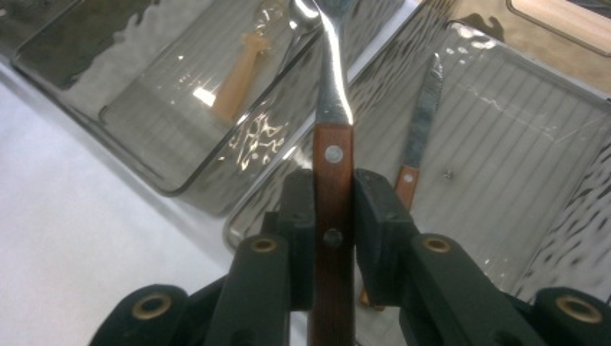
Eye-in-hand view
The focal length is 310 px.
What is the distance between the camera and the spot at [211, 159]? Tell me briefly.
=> 16.6 centimetres.
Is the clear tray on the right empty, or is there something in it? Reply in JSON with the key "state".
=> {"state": "not empty"}
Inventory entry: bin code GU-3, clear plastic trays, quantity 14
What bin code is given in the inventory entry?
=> The bin code in the entry is GU-3.
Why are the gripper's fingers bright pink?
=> They aren't pink; they're black.
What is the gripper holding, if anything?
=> The gripper is holding a utensil by its brown wooden handle.
